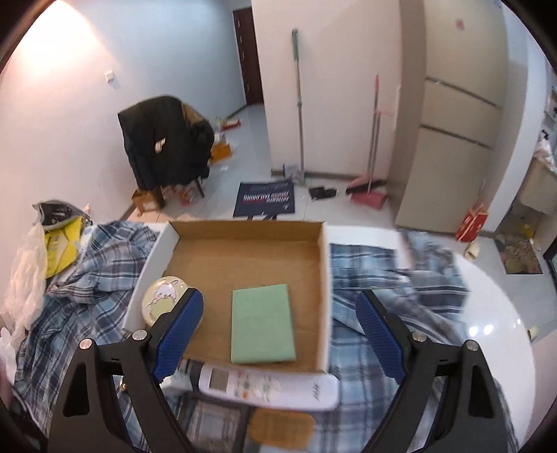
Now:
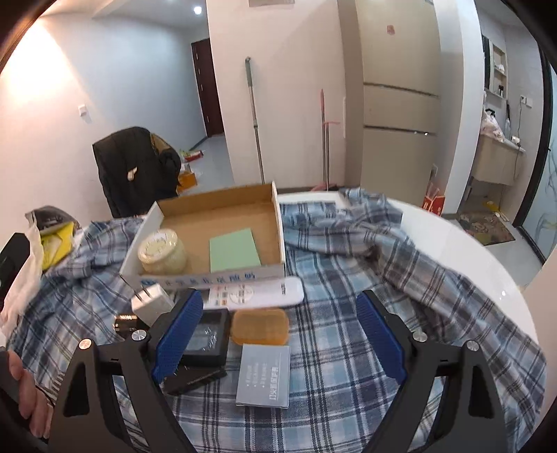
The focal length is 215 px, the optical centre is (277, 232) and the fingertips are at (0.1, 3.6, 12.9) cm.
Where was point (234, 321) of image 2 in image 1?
[253, 417]
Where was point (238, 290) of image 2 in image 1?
[262, 382]
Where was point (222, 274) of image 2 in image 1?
[245, 365]
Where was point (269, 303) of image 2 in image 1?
[296, 406]
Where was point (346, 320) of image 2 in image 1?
[374, 427]
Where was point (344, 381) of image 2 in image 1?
out of view
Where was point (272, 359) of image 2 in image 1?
out of view
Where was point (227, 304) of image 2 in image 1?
[248, 398]
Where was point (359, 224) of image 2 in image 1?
[422, 311]
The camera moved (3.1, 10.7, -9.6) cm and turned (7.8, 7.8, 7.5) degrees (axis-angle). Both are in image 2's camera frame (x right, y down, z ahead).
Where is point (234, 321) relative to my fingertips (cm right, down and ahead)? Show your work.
In image 1: (253, 417)
Lens distortion: too large to triangulate
Estimated depth ~ 21.2 cm
Right of the camera ~ -4.7 cm
Down from the camera ~ 9.5 cm
From the fingertips = (right, down, depth) - fingertips = (-4.7, 9.5, 21.2) - (0.1, 3.6, 12.9) = (-4.8, 5.9, 8.3) cm
Between the fingers? no
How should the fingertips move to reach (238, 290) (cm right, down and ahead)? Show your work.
In image 1: (262, 382)
Lens distortion: too large to triangulate
Estimated depth ~ 24.7 cm
Right of the camera ~ -4.7 cm
Down from the camera ~ 6.8 cm
From the fingertips = (right, down, depth) - fingertips = (-4.7, 6.8, 24.7) - (0.1, 3.6, 12.9) = (-4.8, 3.2, 11.8) cm
Between the fingers? no
